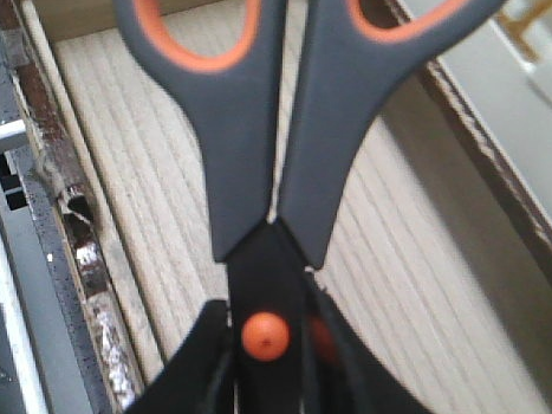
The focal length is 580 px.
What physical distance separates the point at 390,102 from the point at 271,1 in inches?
10.54

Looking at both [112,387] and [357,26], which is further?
[112,387]

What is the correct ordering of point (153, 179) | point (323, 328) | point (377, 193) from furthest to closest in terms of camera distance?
point (377, 193) > point (153, 179) > point (323, 328)

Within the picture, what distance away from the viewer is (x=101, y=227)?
0.25m

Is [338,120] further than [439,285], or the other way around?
[439,285]

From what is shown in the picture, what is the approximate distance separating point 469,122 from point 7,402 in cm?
115.7

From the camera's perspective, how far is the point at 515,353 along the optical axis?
30.1 centimetres

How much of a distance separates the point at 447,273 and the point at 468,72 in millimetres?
117

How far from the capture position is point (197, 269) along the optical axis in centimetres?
29.1

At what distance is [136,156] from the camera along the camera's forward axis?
0.31 metres

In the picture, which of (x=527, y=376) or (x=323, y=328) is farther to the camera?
(x=527, y=376)

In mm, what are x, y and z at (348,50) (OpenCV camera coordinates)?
(13, -28, 102)

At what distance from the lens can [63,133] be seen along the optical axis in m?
0.24

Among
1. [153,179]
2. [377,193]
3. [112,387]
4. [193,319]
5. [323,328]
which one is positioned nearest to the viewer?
[323,328]

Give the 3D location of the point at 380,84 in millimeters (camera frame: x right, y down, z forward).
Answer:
(19, -22, 105)

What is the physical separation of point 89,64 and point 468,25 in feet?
0.89

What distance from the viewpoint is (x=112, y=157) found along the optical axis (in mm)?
308

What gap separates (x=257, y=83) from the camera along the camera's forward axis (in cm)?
10.2

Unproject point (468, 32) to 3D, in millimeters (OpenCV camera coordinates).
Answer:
(34, -31, 104)

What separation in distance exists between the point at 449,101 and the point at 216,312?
17.9 cm

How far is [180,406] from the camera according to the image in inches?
3.04

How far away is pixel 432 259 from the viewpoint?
0.32 meters

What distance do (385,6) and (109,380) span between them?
197mm
